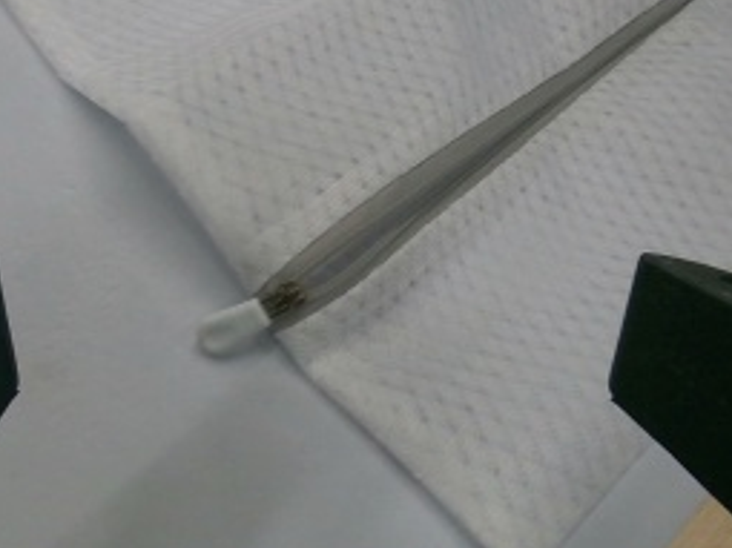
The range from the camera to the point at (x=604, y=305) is 7 in.
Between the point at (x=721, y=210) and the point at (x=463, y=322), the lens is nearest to the point at (x=463, y=322).
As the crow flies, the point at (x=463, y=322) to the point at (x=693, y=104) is 5 in.
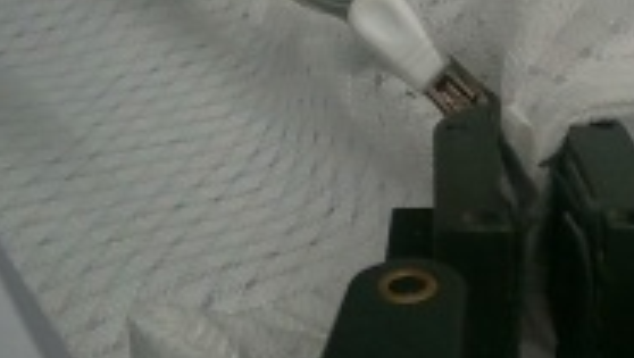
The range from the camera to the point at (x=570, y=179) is 3 in.
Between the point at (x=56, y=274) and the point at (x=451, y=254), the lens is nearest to the point at (x=451, y=254).
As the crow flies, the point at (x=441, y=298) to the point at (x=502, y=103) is 2 in.
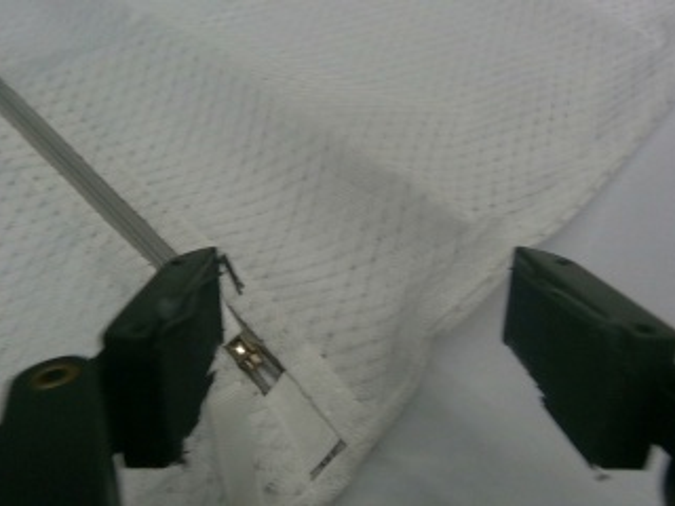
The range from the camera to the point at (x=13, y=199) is 7 in.
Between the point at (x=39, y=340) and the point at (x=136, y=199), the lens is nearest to the point at (x=39, y=340).
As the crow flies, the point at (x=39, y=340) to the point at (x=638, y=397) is 7 in.
